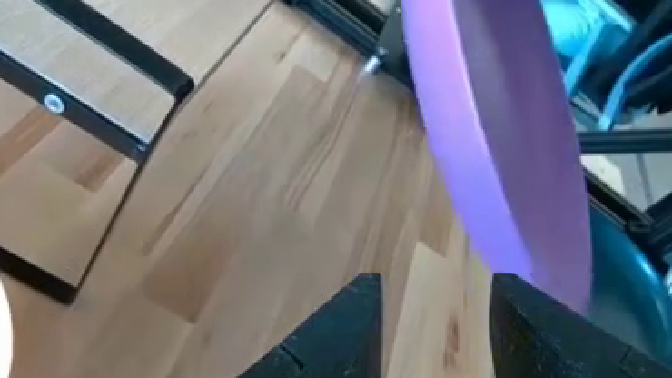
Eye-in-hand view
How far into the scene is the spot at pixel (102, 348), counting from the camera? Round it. 13 inches.
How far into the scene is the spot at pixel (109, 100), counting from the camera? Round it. 9 inches.
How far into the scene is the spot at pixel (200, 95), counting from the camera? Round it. 19 inches.
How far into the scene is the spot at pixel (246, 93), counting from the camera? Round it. 20 inches.
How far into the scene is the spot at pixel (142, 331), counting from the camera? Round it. 13 inches.
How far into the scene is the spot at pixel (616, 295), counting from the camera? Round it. 25 inches.
